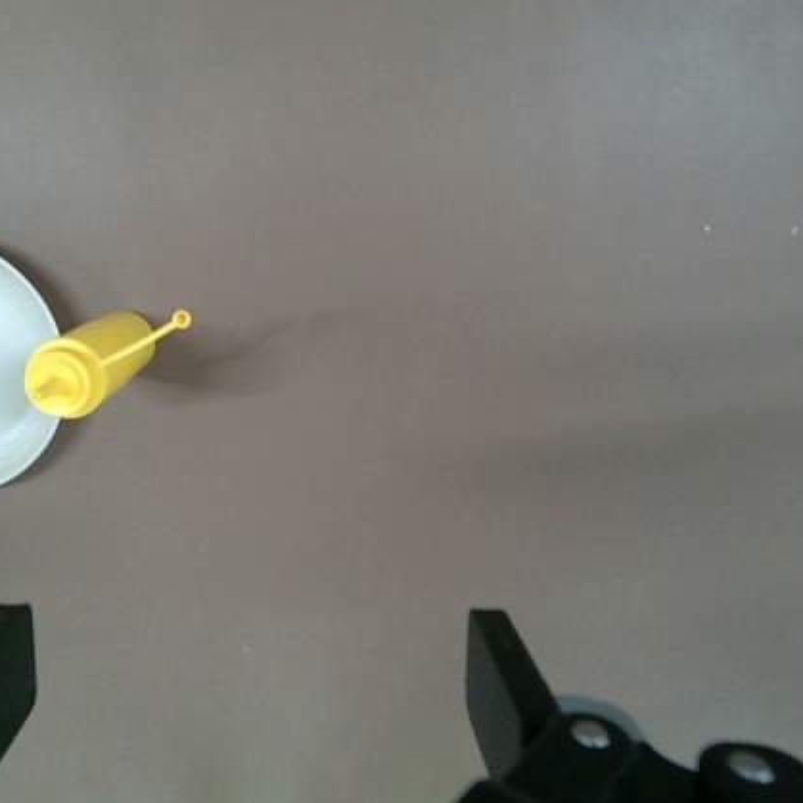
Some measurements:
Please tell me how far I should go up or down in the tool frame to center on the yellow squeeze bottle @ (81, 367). up: 2.4 cm
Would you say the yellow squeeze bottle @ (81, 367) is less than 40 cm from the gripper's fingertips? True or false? true
